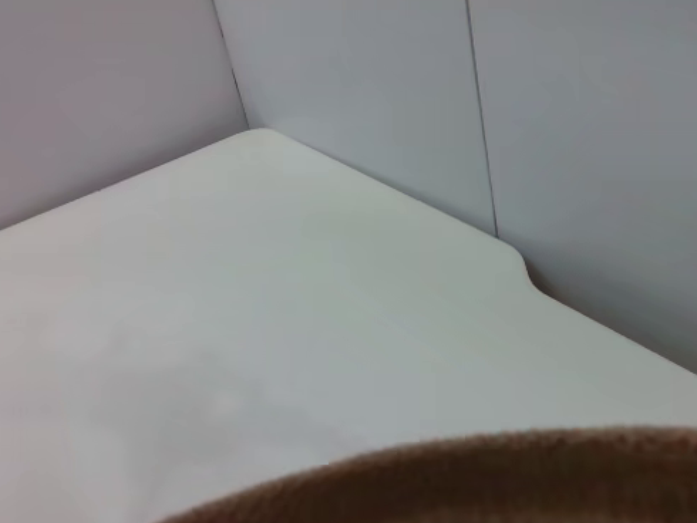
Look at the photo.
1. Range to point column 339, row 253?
~62.2cm
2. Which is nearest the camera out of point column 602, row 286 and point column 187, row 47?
Point column 602, row 286
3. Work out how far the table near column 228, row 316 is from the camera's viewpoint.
~57.8cm
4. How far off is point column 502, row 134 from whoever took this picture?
~54.3cm
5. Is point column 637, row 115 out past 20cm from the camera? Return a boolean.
True
